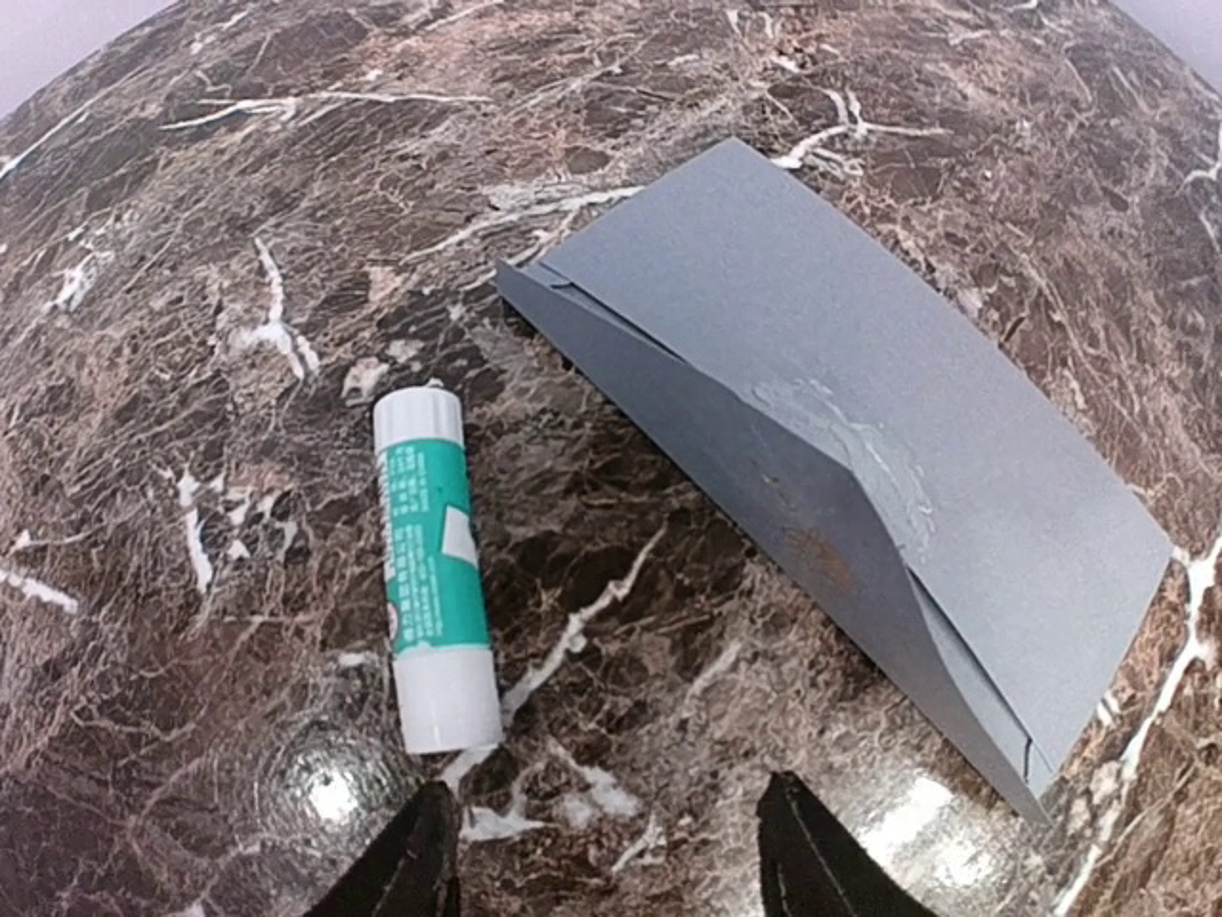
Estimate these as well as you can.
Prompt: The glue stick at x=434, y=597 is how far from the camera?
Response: About 14.1 cm.

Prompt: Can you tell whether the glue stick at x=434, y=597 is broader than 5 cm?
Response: no

